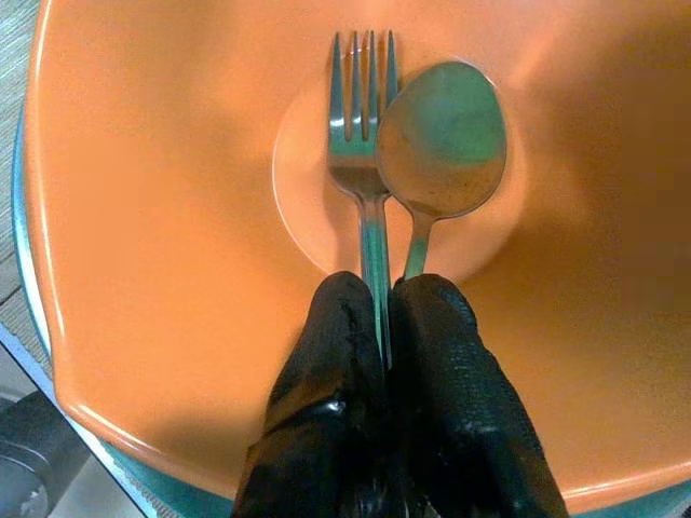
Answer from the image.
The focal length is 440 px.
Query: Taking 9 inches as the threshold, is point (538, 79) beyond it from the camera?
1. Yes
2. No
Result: 2.
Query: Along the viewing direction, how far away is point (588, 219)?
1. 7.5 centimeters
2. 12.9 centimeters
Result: 2.
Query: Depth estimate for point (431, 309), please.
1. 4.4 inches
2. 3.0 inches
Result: 2.
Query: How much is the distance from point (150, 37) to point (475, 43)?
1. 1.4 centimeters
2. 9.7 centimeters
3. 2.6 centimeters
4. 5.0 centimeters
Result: 2.
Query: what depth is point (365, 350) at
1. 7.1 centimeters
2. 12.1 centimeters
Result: 1.
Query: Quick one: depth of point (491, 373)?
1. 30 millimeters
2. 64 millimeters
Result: 2.
